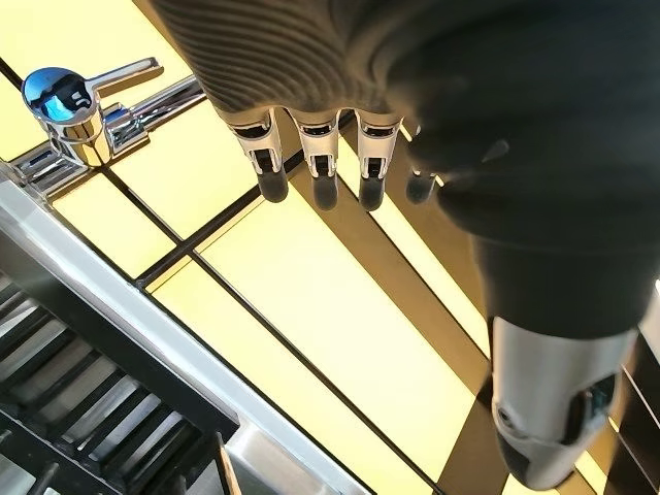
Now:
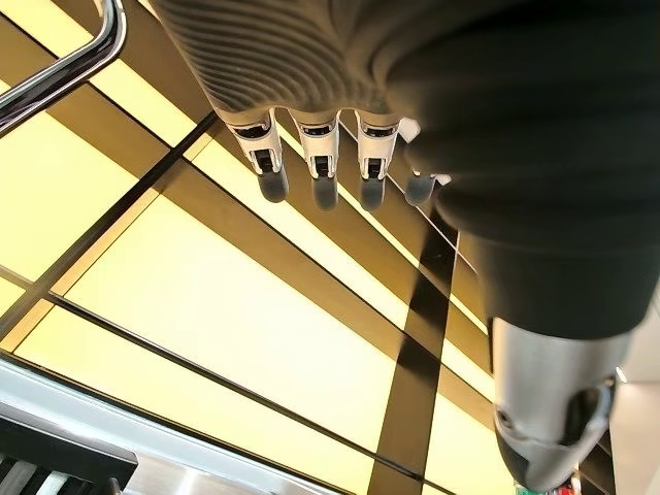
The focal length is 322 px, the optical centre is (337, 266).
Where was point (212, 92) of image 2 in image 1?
on the gripper
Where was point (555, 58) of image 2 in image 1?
on the gripper
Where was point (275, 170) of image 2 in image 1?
on the gripper
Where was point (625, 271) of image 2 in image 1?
on the gripper
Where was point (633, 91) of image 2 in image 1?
on the gripper
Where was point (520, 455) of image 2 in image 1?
on the gripper
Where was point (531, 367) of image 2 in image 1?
on the gripper
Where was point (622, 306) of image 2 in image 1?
on the gripper
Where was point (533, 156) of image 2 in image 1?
on the gripper
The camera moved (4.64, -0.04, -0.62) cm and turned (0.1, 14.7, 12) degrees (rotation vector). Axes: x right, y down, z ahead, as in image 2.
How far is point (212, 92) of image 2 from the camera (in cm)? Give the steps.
Same point in image 1: it moves with the camera, so can't triangulate
Depth: about 8.4 cm
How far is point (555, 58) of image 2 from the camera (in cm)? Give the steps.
Same point in image 1: it moves with the camera, so can't triangulate
Depth: about 4.5 cm
